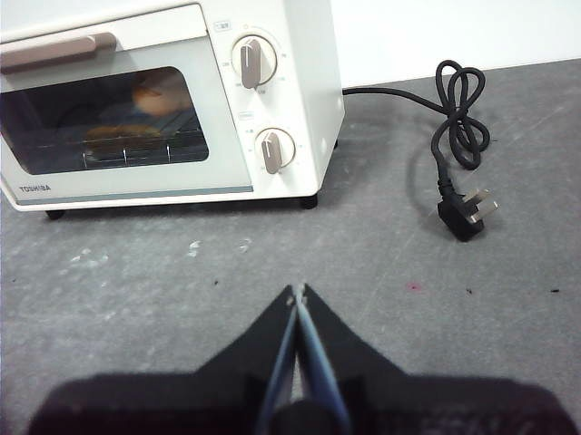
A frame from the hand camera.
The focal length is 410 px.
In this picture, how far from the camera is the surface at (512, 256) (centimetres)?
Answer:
Around 30.7 centimetres.
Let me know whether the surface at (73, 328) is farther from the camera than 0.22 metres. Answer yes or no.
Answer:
Yes
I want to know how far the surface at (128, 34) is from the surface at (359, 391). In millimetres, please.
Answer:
It comes to 348 millimetres.
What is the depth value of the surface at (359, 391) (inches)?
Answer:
About 2.4 inches.
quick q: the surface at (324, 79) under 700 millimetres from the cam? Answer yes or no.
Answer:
Yes
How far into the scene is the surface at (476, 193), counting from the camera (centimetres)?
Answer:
Its depth is about 32.3 centimetres.
